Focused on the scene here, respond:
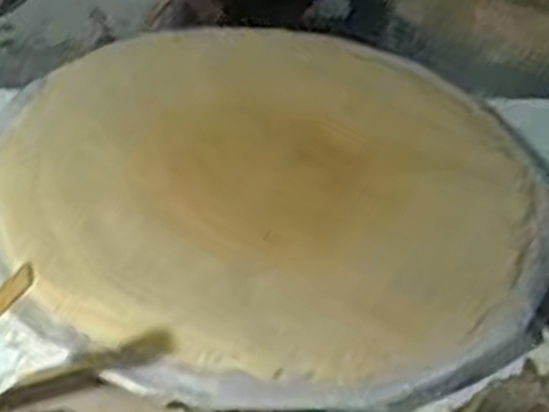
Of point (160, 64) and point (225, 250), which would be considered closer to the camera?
point (225, 250)

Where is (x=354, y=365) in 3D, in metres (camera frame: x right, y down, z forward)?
(0.084, 0.170, 1.066)

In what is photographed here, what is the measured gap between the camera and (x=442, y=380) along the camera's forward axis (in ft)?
3.40

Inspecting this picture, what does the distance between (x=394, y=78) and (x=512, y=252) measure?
1.067ft

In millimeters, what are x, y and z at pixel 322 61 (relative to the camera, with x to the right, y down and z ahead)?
(63, -193, 1324)

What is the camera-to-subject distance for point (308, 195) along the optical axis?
114.2 cm

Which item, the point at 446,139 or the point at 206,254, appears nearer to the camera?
the point at 206,254

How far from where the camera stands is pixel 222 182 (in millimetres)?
1094

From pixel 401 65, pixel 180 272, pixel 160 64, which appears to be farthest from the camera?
pixel 401 65

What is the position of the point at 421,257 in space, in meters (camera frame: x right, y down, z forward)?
(0.163, 0.058, 1.136)

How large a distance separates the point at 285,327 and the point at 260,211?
133mm

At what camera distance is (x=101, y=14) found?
2608 mm

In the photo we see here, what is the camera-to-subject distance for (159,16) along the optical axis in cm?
263.1

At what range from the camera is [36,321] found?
0.99 m

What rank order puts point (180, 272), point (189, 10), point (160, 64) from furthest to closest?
point (189, 10) > point (160, 64) > point (180, 272)

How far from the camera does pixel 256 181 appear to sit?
1.12 meters

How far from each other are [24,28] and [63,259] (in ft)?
6.12

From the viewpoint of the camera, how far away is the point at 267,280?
1.06m

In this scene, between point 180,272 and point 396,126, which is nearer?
point 180,272

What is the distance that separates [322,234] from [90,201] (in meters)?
0.26

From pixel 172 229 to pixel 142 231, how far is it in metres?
0.03

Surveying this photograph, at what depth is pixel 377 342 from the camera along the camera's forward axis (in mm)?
1068

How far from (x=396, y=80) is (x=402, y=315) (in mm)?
403
